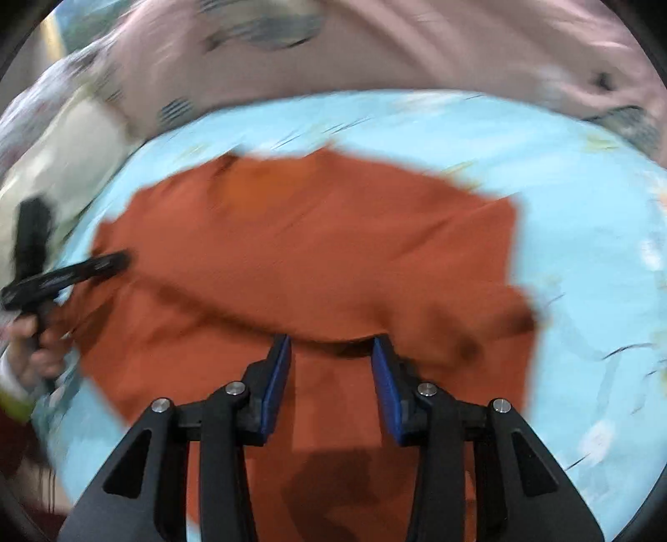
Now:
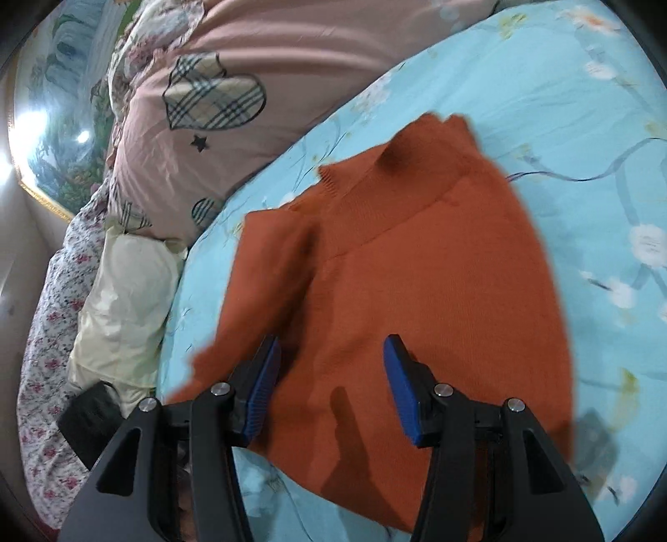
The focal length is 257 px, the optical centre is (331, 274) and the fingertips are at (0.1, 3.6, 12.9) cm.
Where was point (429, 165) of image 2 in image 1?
[458, 235]
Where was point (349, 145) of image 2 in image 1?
[365, 137]
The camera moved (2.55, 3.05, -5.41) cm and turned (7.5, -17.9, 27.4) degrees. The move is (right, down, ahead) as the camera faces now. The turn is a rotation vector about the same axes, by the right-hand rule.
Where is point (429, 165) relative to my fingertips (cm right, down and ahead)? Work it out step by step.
Match in image 1: (458, 235)
Lens distortion: large, but it mostly cancels out here
With the camera's turn undone = (458, 235) rotated by (-7.5, 17.9, -27.4) degrees = (537, 178)
Disparity in x = 537 - 429 = 108 px
Pixels from centre = 537 - 331 = 206 px
Depth = (focal length * move right - pixels from centre * move ahead) / disparity = (257 * 2.55 - 206 * (-5.41)) / 108 = (655.35 - (-1114.46)) / 108 = 1769.81 / 108 = 16.4 cm
Right of the camera ≈ 7.0 cm
Down from the camera ≈ -7.8 cm
From the fingertips = (right, down, depth) - fingertips = (7.0, -7.8, 16.4) - (0.1, 3.6, 12.9) = (6.9, -11.4, 3.5) cm
Between the fingers? no
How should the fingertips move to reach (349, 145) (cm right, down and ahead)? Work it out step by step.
Match in image 1: (365, 137)
Lens distortion: too large to triangulate
Depth by eye ≈ 30.2 cm
Right of the camera ≈ 2.4 cm
Down from the camera ≈ -16.7 cm
From the fingertips = (right, down, depth) - fingertips = (2.4, -16.7, 30.2) - (0.1, 3.6, 12.9) = (2.3, -20.3, 17.3) cm
Between the fingers? no
